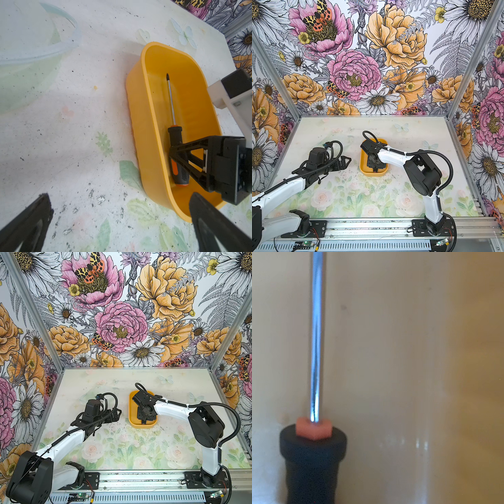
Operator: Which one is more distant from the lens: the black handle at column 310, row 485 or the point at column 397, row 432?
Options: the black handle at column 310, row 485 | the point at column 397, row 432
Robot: the point at column 397, row 432
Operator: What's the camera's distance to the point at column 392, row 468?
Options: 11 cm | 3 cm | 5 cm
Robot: 11 cm
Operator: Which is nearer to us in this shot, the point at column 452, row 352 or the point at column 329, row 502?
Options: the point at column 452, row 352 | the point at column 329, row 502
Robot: the point at column 329, row 502
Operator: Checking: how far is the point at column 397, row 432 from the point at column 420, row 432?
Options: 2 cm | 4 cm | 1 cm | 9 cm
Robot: 1 cm
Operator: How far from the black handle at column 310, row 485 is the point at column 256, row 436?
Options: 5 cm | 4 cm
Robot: 4 cm
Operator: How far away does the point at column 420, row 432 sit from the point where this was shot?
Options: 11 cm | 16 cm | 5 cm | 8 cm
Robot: 11 cm
